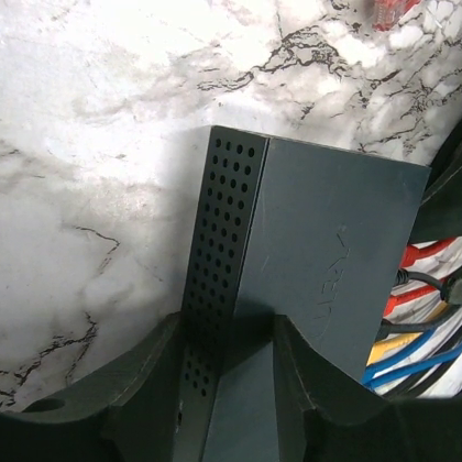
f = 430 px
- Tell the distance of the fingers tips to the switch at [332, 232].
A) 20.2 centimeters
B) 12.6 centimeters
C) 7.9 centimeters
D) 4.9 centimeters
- D
